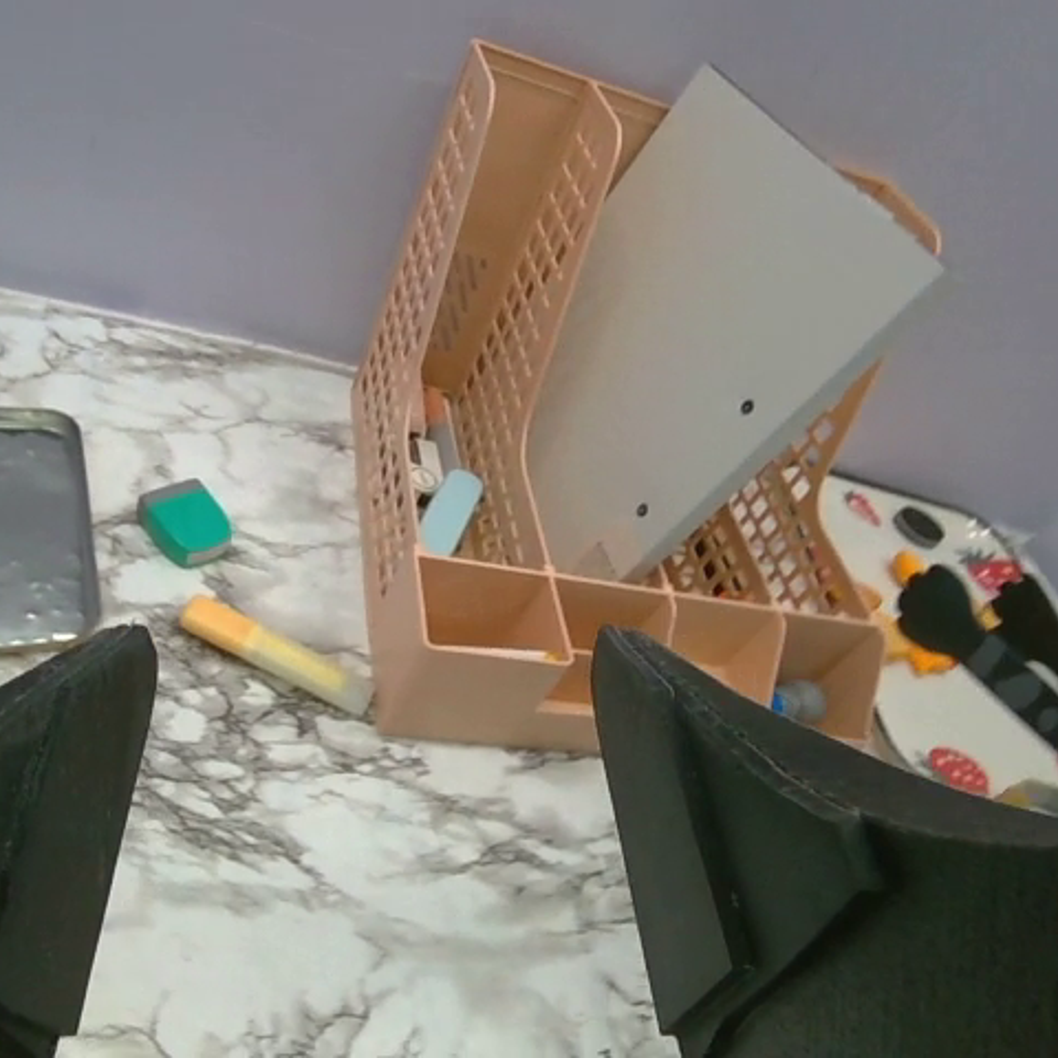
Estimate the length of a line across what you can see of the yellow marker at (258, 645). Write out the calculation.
Actual size ~ 11.7 cm
Edges: (186, 607), (367, 703)
Size in pixels = sqrt((367 - 186)**2 + (703 - 607)**2) = 205 px
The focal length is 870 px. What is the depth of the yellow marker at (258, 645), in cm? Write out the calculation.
Depth = focal length * actual size / size in pixels = 870 * 11.7 / 205 = 49.7 cm
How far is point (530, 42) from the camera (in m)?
0.55
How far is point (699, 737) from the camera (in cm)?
9.8
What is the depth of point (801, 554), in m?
0.63
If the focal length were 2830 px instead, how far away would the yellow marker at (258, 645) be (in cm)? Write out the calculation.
Depth = focal length * actual size / size in pixels = 2830 * 11.7 / 205 = 161.5 cm
